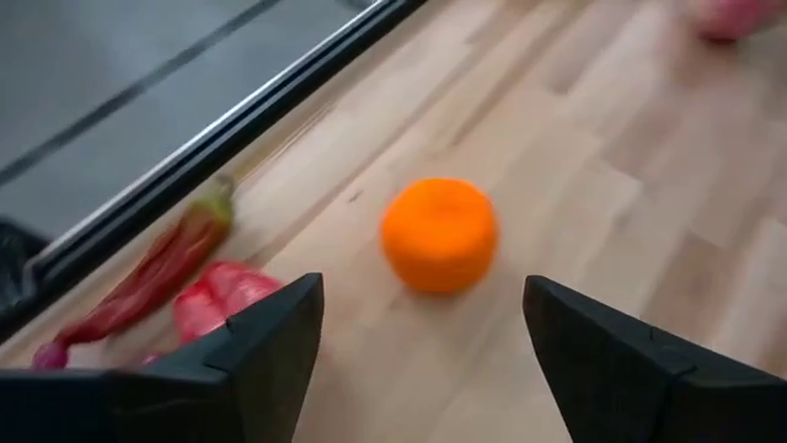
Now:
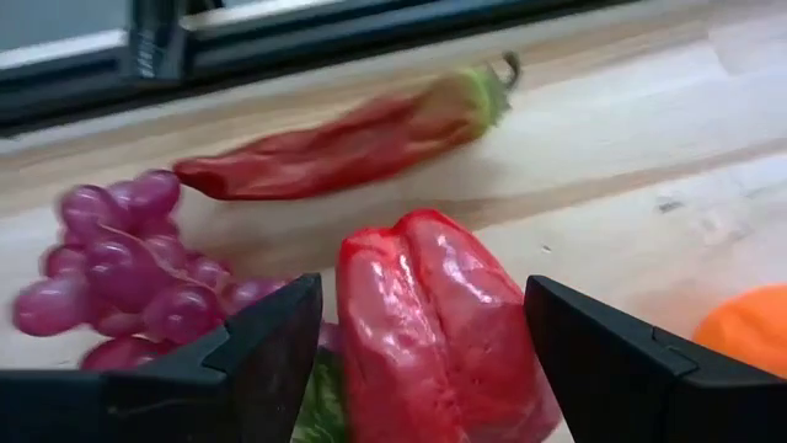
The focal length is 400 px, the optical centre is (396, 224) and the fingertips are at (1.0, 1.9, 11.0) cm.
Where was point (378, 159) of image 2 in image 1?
[174, 267]
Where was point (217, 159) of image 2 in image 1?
[82, 320]
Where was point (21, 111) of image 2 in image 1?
out of view
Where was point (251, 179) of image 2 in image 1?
[108, 318]
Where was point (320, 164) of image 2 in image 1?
[143, 289]
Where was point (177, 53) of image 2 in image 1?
[29, 282]
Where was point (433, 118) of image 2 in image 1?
[194, 229]
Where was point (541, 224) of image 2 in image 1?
[297, 243]
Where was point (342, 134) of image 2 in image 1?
[148, 267]
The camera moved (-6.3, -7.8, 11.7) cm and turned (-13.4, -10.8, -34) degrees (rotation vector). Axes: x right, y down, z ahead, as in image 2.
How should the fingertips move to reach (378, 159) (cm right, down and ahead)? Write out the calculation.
Same point in image 1: (174, 267)
Lens distortion: small
With the camera's turn undone = (174, 267) rotated by (13.4, 10.8, 34) degrees = (294, 73)
Shift in y = 73 - 159 = -86 px
Pixels from centre = 73 - 224 = -151 px
Depth = (focal length * move down - pixels from centre * move ahead) / shift = (400 * (-7.8) - (-151) * 11.7) / (-86) = (-3120 - (-1766.7)) / (-86) = -1353.3 / (-86) = 15.7 cm
Right of the camera = (x - centre x) * depth / focal length = (378 - 396) * 15.7 / 400 = -0.7 cm
Down from the camera = (y - centre y) * depth / focal length = (159 - 224) * 15.7 / 400 = -2.6 cm
From the fingertips = (right, down, depth) - fingertips = (-0.7, -2.6, 15.7) - (1.0, 1.9, 11.0) = (-1.7, -4.5, 4.7) cm
Between the fingers? no
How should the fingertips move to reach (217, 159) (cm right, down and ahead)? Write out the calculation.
Same point in image 1: (82, 320)
Lens distortion: small
With the camera's turn undone = (82, 320) rotated by (13.4, 10.8, 34) degrees = (207, 72)
Shift in y = 72 - 159 = -87 px
Pixels from centre = 72 - 224 = -152 px
Depth = (focal length * move down - pixels from centre * move ahead) / shift = (400 * (-7.8) - (-152) * 11.7) / (-87) = (-3120 - (-1778.4)) / (-87) = -1341.6 / (-87) = 15.4 cm
Right of the camera = (x - centre x) * depth / focal length = (217 - 396) * 15.4 / 400 = -6.9 cm
Down from the camera = (y - centre y) * depth / focal length = (159 - 224) * 15.4 / 400 = -2.5 cm
From the fingertips = (right, down, depth) - fingertips = (-6.9, -2.5, 15.4) - (1.0, 1.9, 11.0) = (-7.9, -4.4, 4.4) cm
Between the fingers? no
